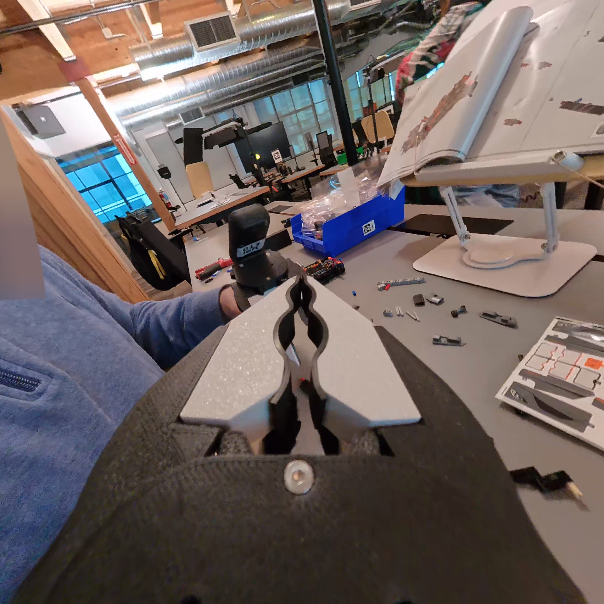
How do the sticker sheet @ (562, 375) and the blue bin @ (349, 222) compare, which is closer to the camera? The sticker sheet
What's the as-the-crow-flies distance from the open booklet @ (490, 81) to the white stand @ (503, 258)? Approx. 25.7 centimeters
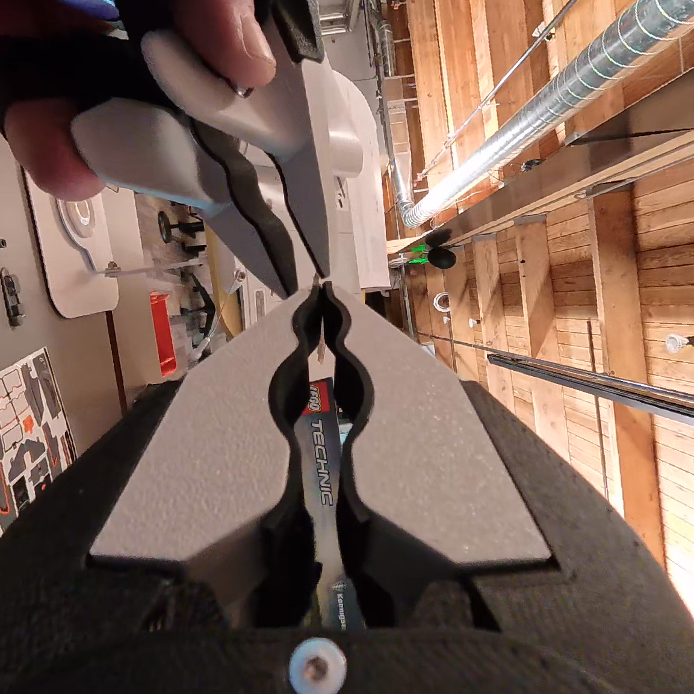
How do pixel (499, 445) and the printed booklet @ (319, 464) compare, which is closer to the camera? Pixel (499, 445)
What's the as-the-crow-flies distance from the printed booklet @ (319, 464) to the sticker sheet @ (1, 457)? Approx. 38.2 centimeters
